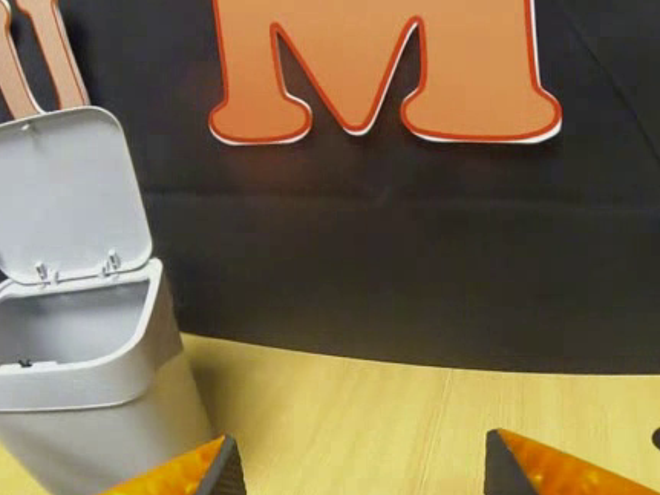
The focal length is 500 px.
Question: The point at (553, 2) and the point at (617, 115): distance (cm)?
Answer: 13.1 centimetres

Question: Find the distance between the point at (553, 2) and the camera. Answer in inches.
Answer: 13.6 inches

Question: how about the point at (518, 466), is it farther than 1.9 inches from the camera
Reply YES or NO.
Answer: YES

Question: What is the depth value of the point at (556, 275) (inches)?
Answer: 19.5 inches

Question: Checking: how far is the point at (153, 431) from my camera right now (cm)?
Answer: 39.1 centimetres

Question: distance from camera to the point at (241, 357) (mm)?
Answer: 737 millimetres

